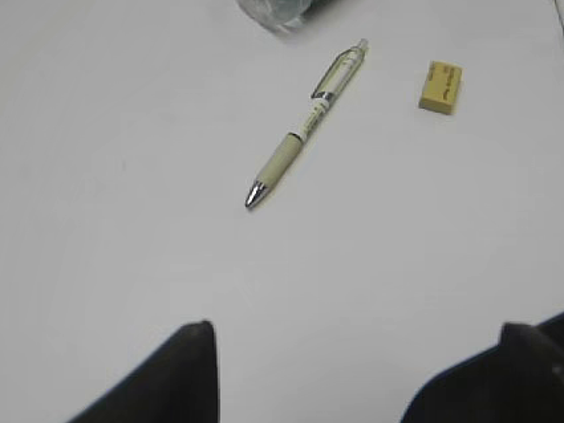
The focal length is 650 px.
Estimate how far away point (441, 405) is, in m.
0.33
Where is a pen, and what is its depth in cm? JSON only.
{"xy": [341, 72], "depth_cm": 42.4}
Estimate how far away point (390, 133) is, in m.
0.41
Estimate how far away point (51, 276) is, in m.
0.36
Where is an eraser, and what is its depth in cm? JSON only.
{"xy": [438, 98], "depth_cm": 41.2}
